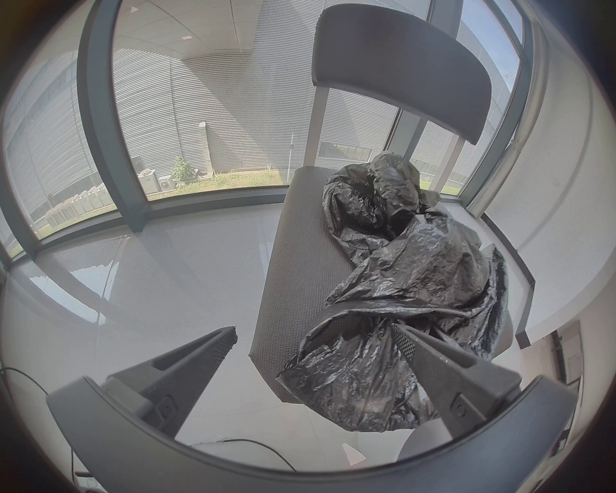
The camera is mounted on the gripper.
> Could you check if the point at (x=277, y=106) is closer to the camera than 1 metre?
Yes
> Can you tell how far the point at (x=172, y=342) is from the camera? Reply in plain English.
I'd say 0.404 metres.
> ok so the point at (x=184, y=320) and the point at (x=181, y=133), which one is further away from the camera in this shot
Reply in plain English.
The point at (x=181, y=133) is further away.
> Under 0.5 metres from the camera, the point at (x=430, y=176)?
No
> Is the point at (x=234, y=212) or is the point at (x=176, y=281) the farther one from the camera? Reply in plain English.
The point at (x=234, y=212) is deeper.
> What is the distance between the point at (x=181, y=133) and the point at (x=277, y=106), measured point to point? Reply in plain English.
Close to 0.460 metres.
